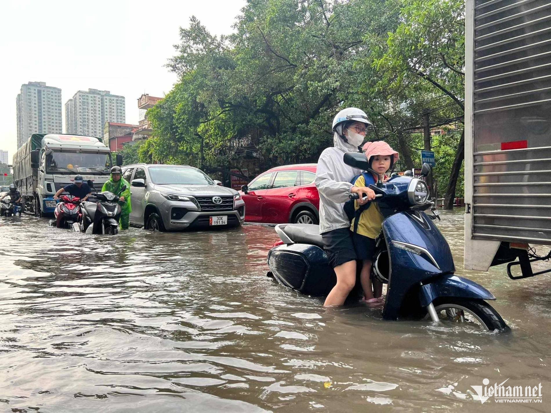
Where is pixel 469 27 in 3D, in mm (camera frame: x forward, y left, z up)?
(4188, -1763, 1630)

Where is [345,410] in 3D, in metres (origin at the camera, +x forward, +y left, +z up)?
(2.09, -0.32, -0.93)

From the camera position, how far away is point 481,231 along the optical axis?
4.09 metres

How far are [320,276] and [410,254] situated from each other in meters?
1.15

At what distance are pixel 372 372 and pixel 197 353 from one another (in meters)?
1.08

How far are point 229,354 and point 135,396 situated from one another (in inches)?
28.8

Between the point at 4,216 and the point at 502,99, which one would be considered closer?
the point at 502,99

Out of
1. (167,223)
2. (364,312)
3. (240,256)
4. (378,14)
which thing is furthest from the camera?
(378,14)

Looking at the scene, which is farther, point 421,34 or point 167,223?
point 421,34

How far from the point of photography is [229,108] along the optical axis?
25656mm

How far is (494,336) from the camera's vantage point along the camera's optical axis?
2951mm

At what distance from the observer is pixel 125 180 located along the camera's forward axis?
10.9m

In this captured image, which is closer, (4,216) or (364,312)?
(364,312)

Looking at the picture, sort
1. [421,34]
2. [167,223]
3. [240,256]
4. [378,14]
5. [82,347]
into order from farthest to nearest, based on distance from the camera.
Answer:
[378,14] > [421,34] > [167,223] > [240,256] > [82,347]

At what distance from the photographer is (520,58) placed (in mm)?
3791

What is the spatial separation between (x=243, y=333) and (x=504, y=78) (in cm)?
301

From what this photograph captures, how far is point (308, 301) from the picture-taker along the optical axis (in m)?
4.14

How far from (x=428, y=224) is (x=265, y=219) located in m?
7.55

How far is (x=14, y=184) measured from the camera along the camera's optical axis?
22.8m

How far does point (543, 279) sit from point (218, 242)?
534 centimetres

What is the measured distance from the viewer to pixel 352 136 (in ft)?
12.1

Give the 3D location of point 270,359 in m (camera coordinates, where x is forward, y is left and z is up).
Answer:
(2.77, 0.03, -0.92)

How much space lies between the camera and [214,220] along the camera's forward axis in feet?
33.6
